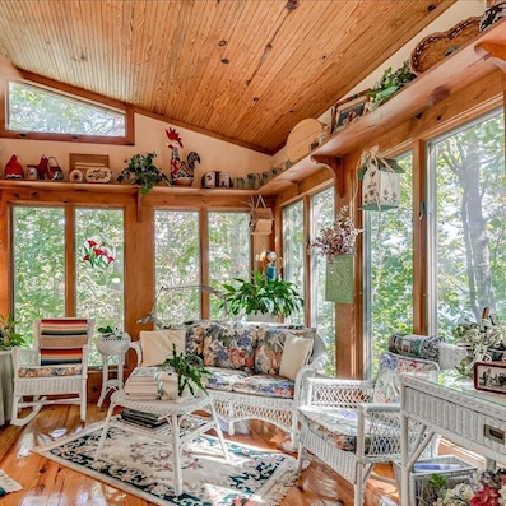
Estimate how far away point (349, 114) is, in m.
2.902
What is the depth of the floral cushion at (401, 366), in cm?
238.3
